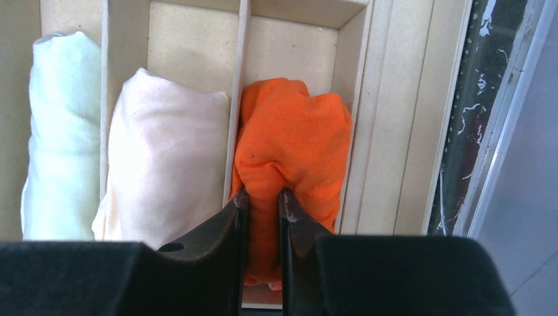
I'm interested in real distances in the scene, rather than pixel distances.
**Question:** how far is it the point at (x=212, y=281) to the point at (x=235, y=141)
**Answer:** 3.6 inches

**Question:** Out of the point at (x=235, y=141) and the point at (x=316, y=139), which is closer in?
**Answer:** the point at (x=316, y=139)

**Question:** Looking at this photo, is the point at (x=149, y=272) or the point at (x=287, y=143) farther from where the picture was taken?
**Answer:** the point at (x=287, y=143)

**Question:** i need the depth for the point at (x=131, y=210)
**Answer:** 5.3 inches

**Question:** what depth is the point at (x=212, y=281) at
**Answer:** 2.7 inches

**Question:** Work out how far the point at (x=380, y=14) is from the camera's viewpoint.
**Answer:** 5.6 inches

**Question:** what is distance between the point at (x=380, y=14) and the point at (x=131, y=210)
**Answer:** 6.1 inches

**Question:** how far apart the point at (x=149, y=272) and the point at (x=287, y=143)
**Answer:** 3.6 inches

